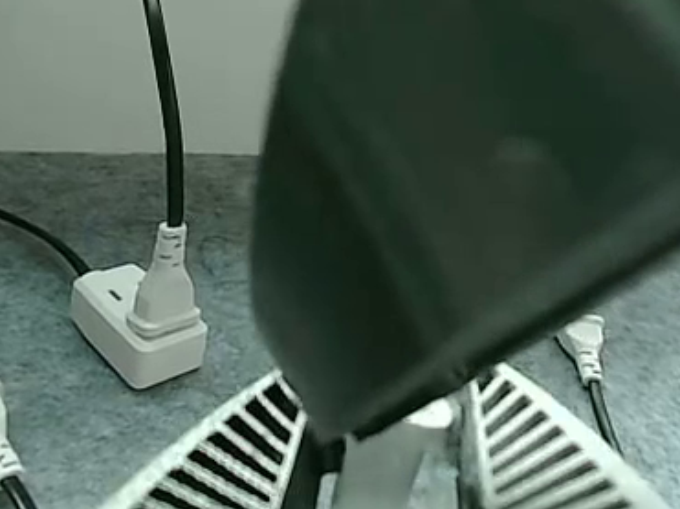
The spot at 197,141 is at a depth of 45.4 centimetres.
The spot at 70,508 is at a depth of 25.5 centimetres.
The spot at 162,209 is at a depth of 40.2 centimetres.
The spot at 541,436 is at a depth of 10.1 centimetres.
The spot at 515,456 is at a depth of 9.8 centimetres.
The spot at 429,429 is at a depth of 11.2 centimetres.
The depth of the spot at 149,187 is 41.7 centimetres.
